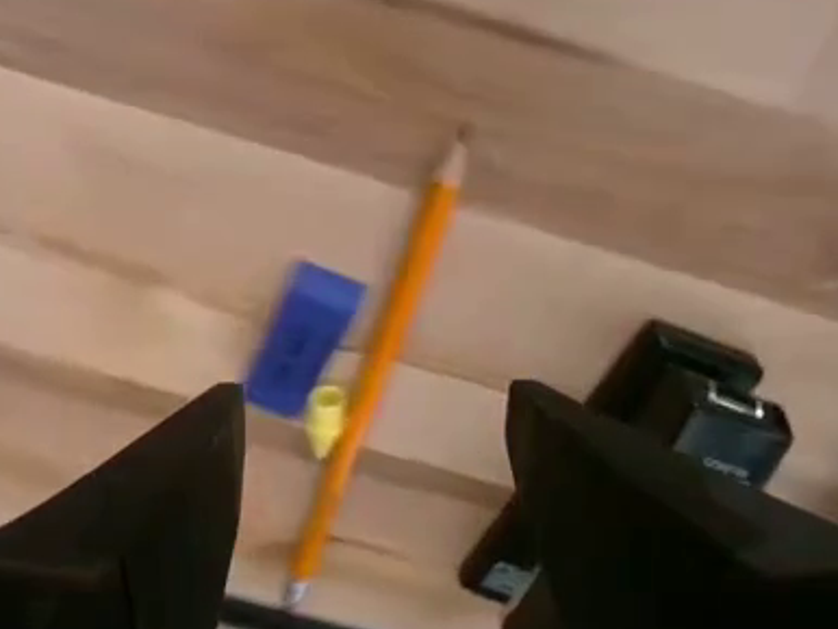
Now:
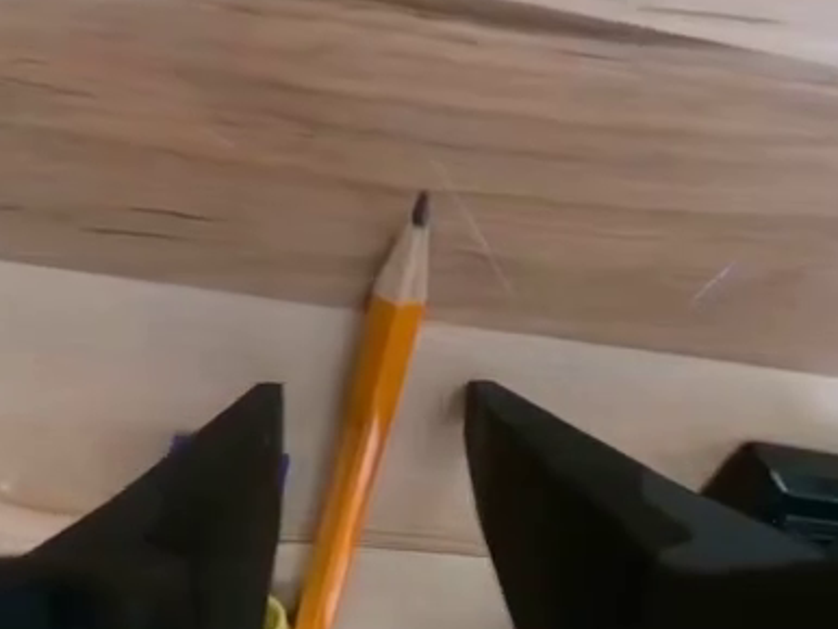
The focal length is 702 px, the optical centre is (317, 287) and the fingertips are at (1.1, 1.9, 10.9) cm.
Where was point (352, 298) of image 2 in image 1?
[415, 182]
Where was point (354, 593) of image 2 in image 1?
[391, 398]
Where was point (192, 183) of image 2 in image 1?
[337, 102]
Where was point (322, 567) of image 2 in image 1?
[370, 372]
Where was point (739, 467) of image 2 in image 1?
[644, 333]
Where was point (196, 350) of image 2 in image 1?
[319, 206]
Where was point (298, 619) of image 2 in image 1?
[352, 409]
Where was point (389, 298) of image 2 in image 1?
[439, 183]
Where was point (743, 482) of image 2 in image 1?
[645, 344]
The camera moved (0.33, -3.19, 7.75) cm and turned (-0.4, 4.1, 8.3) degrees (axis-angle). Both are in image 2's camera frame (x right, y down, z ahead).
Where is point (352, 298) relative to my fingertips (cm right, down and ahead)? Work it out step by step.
Match in image 1: (415, 182)
Lens distortion: small
With the camera's turn undone = (415, 182) rotated by (0.4, -4.1, -8.3) degrees = (348, 168)
Disparity in y = 168 - 298 = -130 px
Pixels from centre = 168 - 287 = -119 px
Depth = (focal length * move down - pixels from centre * move ahead) / disparity = (702 * (-3.19) - (-119) * 7.75) / (-130) = (-2239.38 - (-922.25)) / (-130) = -1317.13 / (-130) = 10.1 cm
Right of the camera = (x - centre x) * depth / focal length = (352 - 317) * 10.1 / 702 = 0.5 cm
Down from the camera = (y - centre y) * depth / focal length = (298 - 287) * 10.1 / 702 = 0.2 cm
From the fingertips = (right, down, depth) - fingertips = (0.5, 0.2, 10.1) - (1.1, 1.9, 10.9) = (-0.6, -1.7, -0.8) cm
Between the fingers? no
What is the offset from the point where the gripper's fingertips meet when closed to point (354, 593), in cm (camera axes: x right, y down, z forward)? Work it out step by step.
Match in image 1: (391, 398)
Lens distortion: small
With the camera's turn undone = (391, 398) rotated by (0.4, -4.1, -8.3) degrees = (355, 384)
Disparity in y = 384 - 593 = -209 px
Pixels from centre = 384 - 287 = 97 px
Depth = (focal length * move down - pixels from centre * move ahead) / disparity = (702 * (-3.19) - 97 * 7.75) / (-209) = (-2239.38 - 751.75) / (-209) = -2991.13 / (-209) = 14.3 cm
Right of the camera = (x - centre x) * depth / focal length = (354 - 317) * 14.3 / 702 = 0.8 cm
Down from the camera = (y - centre y) * depth / focal length = (593 - 287) * 14.3 / 702 = 6.2 cm
From the fingertips = (right, down, depth) - fingertips = (0.8, 6.2, 14.3) - (1.1, 1.9, 10.9) = (-0.3, 4.3, 3.4) cm
Between the fingers? no
